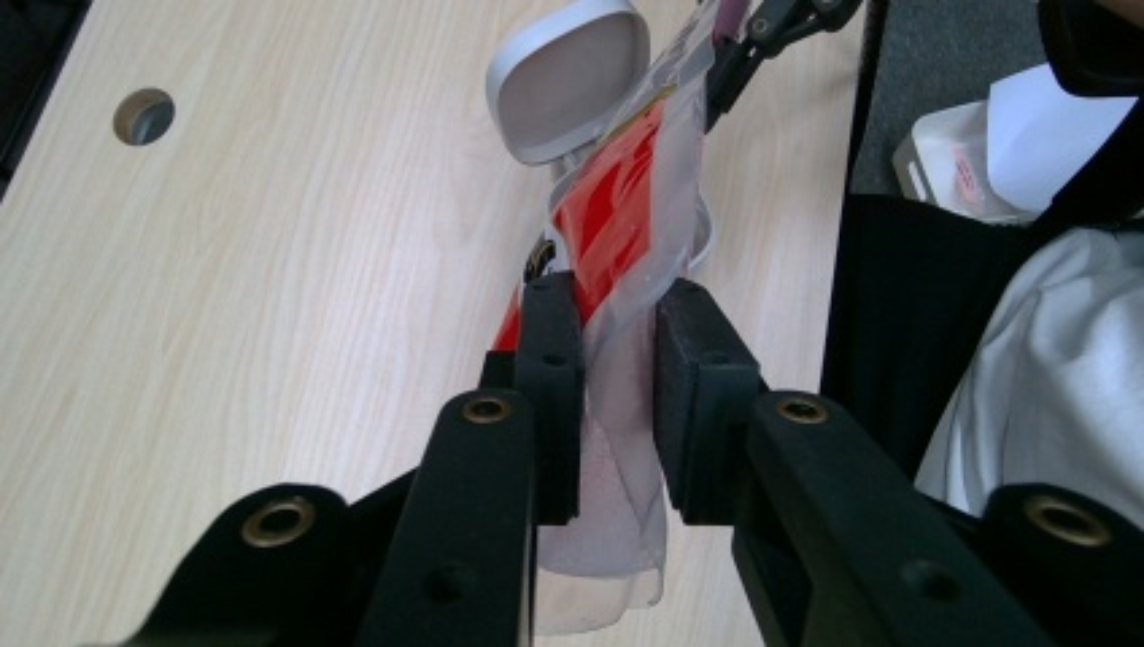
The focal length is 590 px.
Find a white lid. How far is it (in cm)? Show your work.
Pixel: (565, 68)
Endpoints: (494, 118), (646, 36)
Apparent size = sqrt((646 - 494)**2 + (118 - 36)**2) = 173 px
True size ~ 7.4 cm
Depth = focal length * true size / apparent size = 590 * 7.4 / 173 = 25.2 cm
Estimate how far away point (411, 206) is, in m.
0.408
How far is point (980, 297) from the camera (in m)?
0.428
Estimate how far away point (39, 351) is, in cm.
40.2
